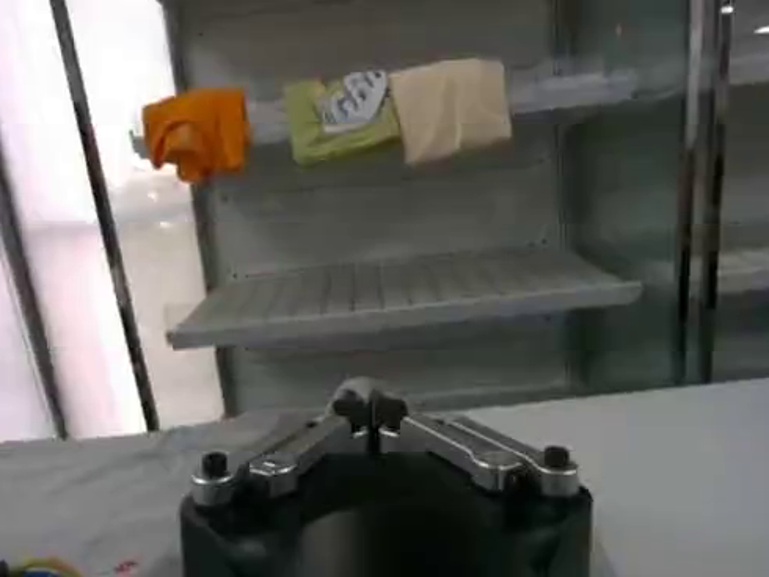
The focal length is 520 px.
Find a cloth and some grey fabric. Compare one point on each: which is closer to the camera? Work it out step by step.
Cloth: pixel (449, 94), depth ≈ 89.3 cm
Grey fabric: pixel (717, 468), depth ≈ 33.8 cm
Compare the depths: 33.8 < 89.3
Closer to the camera: grey fabric
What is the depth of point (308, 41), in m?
1.249
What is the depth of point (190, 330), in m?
1.002
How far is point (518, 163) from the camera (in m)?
1.262
